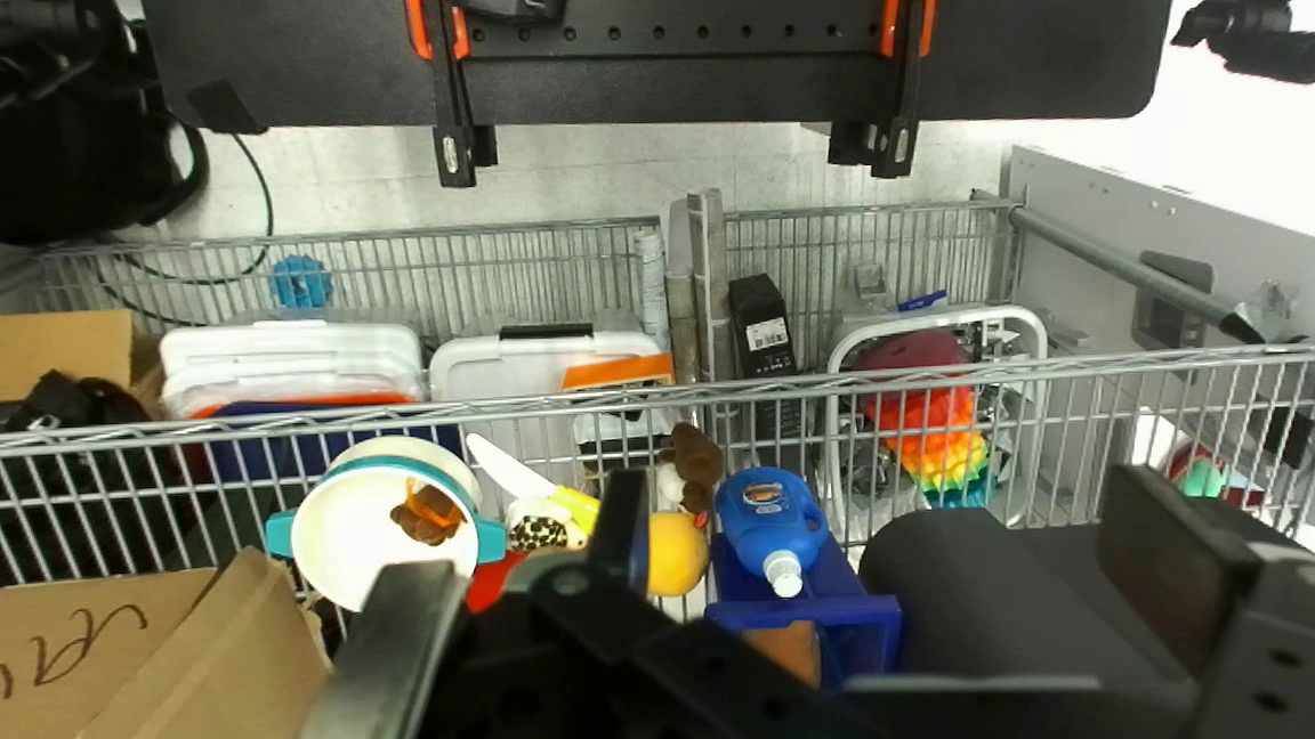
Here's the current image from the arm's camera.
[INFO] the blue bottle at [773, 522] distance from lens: 59.6 cm
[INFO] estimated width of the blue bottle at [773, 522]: 7.0 cm
